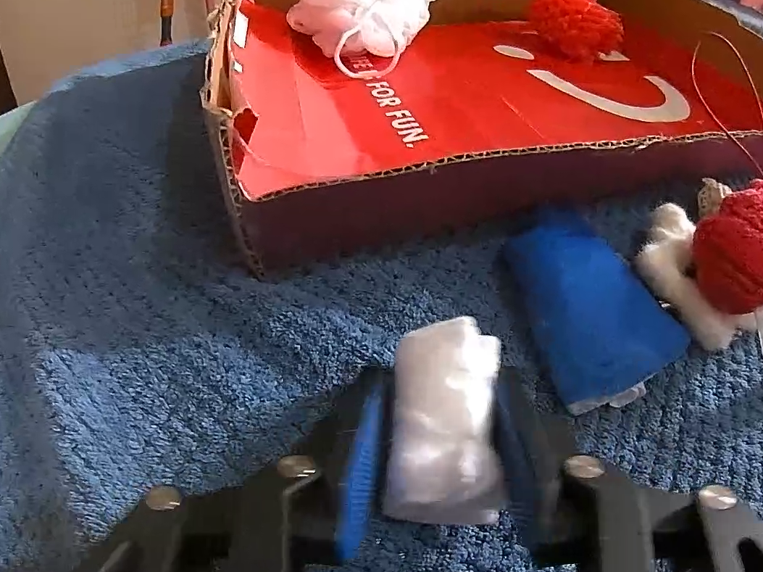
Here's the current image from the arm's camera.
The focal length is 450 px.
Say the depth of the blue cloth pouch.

0.129 m

